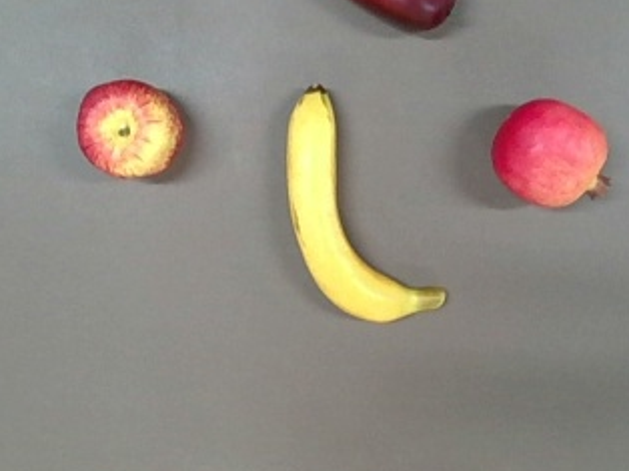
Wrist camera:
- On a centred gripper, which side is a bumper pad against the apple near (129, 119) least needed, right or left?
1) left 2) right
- 2
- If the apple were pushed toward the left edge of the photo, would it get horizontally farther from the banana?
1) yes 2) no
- 1
